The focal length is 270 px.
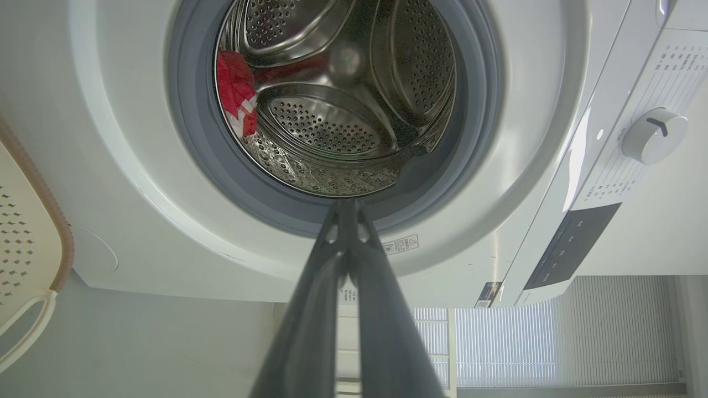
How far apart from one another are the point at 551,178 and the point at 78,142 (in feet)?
1.751

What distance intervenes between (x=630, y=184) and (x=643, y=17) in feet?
0.642

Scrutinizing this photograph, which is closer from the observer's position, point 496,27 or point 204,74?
point 496,27

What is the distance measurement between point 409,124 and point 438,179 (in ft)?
1.255

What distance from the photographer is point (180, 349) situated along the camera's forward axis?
0.761 m

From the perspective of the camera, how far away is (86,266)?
1.381 feet

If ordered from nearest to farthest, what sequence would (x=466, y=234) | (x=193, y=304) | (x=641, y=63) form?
1. (x=641, y=63)
2. (x=466, y=234)
3. (x=193, y=304)

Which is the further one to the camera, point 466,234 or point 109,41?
point 466,234

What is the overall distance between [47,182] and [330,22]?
0.543 m

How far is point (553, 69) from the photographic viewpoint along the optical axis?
0.822 feet

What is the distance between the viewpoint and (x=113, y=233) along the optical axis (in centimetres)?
37.3

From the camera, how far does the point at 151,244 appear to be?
38.1cm

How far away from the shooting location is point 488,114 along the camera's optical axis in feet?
0.922

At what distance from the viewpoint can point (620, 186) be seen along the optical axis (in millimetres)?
313

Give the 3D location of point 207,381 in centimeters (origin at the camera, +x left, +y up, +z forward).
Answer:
(49.3, -65.3, 90.7)

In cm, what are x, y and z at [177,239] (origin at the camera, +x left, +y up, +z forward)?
(24.1, -6.7, 37.3)

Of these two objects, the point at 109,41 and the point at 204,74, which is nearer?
the point at 109,41

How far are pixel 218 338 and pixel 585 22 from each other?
48.34 inches

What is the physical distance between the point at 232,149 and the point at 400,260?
288mm

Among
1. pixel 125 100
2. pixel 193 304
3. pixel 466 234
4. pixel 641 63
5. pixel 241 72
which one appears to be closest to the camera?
pixel 641 63

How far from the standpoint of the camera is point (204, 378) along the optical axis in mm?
885

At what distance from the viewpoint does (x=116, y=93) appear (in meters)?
0.281

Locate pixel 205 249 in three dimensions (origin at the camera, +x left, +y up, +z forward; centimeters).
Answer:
(20.5, -8.2, 38.0)
